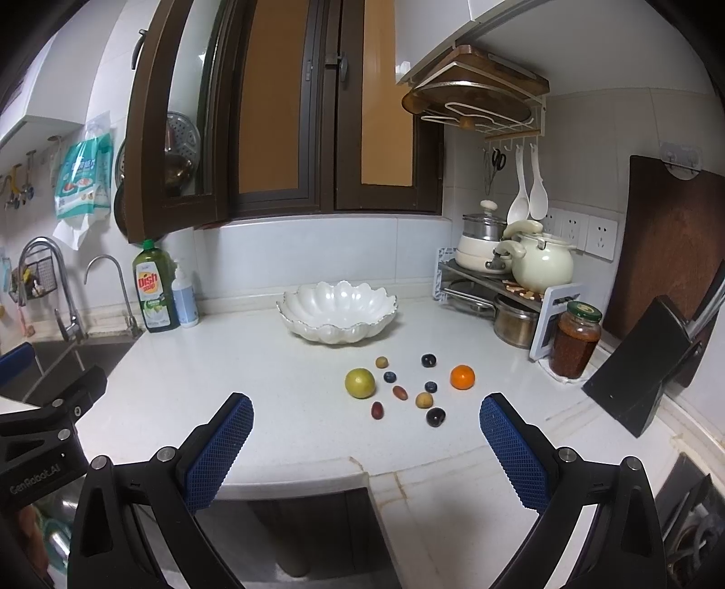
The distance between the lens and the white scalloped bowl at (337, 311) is 29.4 inches.
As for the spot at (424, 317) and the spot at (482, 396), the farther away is the spot at (424, 317).
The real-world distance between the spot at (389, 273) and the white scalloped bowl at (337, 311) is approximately 8.3 inches.
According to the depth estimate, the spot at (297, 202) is 32.5 inches from the camera.
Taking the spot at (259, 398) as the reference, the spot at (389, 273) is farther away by 16.5 inches.
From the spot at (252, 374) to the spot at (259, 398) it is 2.9 inches.
